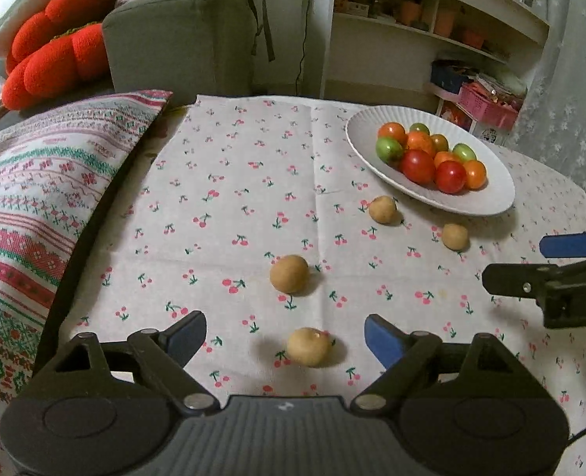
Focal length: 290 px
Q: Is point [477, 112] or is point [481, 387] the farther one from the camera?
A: point [477, 112]
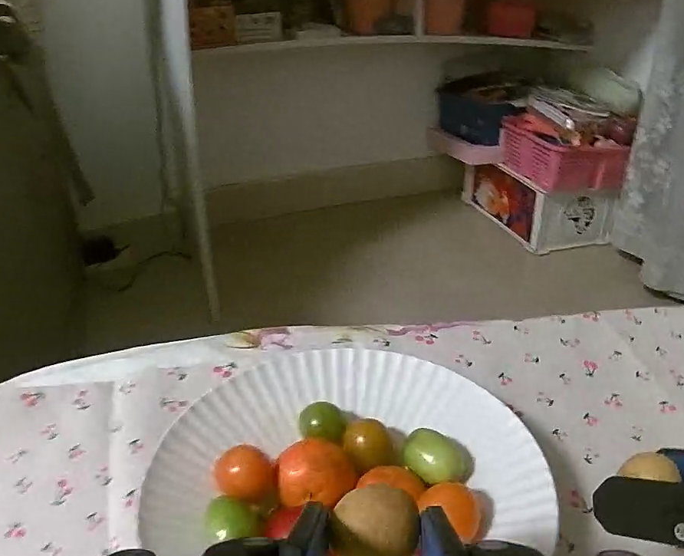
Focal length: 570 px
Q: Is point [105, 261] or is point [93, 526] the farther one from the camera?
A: point [105, 261]
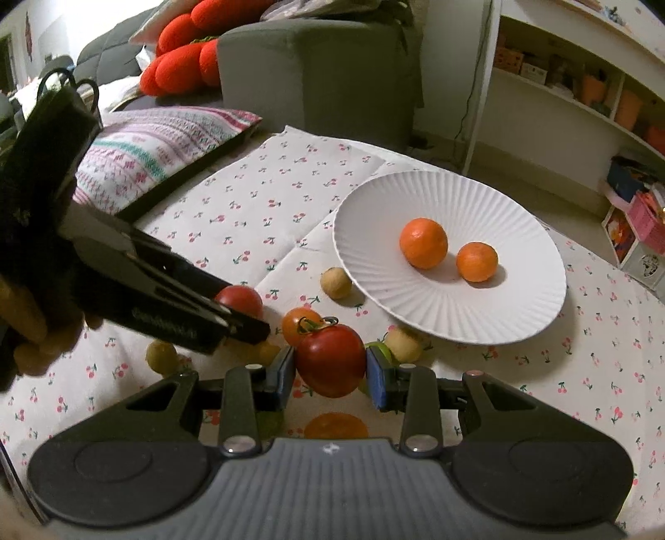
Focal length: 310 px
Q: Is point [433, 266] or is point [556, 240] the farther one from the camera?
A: point [556, 240]
